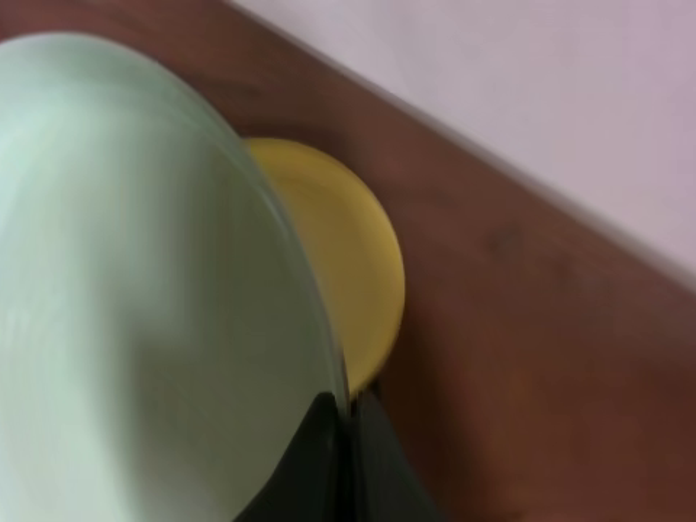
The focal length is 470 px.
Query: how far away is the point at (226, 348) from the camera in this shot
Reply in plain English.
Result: Around 11.3 centimetres.
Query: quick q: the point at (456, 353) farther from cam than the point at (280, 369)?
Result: yes
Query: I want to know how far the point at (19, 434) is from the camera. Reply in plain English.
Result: It's about 13.4 centimetres away.
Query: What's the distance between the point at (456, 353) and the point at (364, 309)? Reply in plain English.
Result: About 12.5 centimetres, straight-line.
